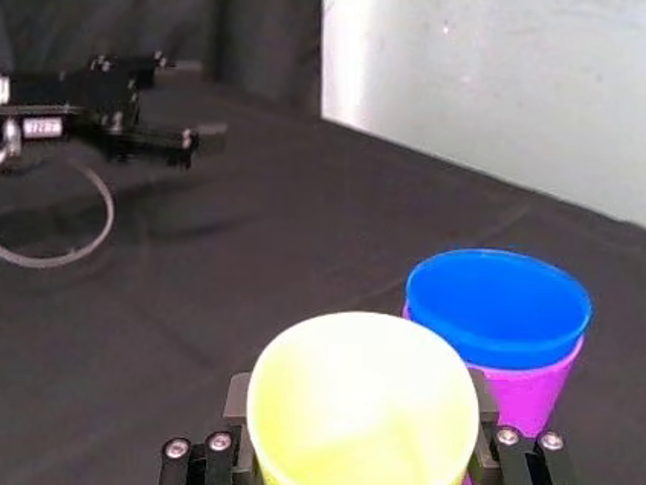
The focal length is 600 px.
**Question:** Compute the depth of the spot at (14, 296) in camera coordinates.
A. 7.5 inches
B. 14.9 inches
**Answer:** B

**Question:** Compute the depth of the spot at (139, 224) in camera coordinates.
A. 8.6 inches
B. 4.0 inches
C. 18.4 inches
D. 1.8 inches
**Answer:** C

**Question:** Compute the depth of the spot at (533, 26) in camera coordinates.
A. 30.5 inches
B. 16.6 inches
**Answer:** A

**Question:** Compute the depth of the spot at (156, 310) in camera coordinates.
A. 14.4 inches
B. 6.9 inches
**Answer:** A

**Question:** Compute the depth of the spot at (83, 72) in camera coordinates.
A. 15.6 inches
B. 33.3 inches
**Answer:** A

